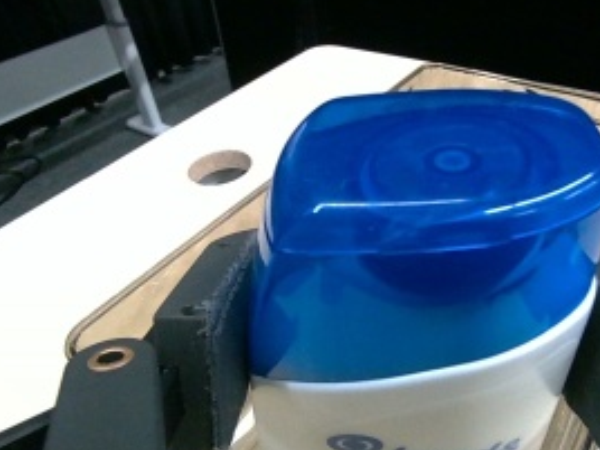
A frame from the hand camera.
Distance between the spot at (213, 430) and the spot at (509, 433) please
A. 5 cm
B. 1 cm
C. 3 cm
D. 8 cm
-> A
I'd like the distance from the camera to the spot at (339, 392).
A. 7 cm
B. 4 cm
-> A
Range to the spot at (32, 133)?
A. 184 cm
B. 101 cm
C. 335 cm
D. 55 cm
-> A
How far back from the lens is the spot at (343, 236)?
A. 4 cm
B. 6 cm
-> B
